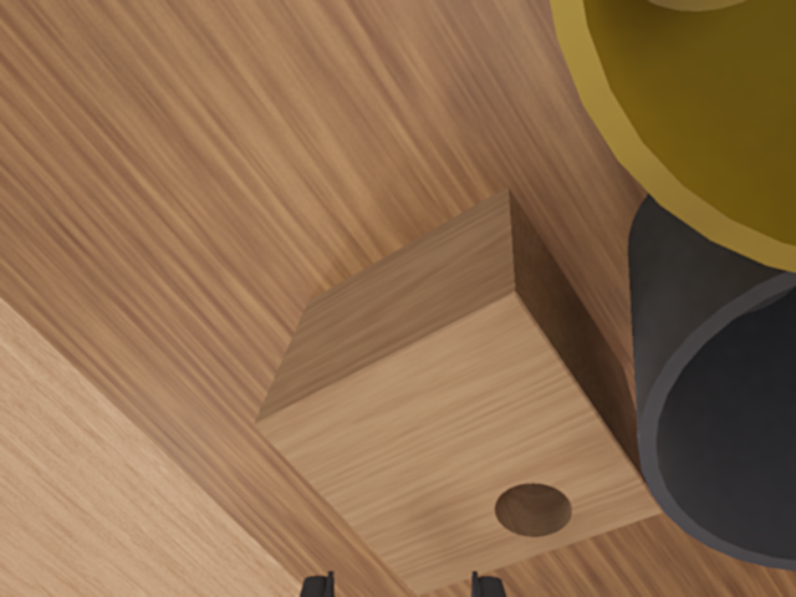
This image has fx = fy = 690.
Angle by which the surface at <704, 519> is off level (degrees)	81
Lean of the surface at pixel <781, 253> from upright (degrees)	90
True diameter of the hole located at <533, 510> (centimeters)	1.8
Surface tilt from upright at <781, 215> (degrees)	7
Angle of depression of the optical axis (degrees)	59
